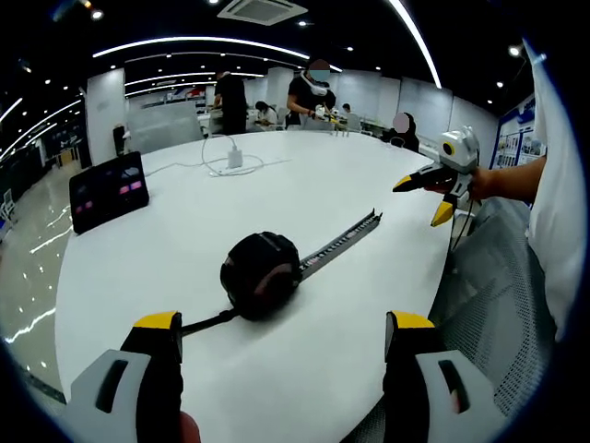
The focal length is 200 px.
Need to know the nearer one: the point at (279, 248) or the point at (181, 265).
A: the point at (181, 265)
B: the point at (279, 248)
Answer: B
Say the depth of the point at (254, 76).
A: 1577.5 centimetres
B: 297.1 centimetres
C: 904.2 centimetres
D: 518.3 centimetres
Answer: D
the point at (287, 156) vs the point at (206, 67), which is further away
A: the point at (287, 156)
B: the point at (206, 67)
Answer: B
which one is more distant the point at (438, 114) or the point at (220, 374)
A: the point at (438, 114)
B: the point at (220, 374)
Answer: A
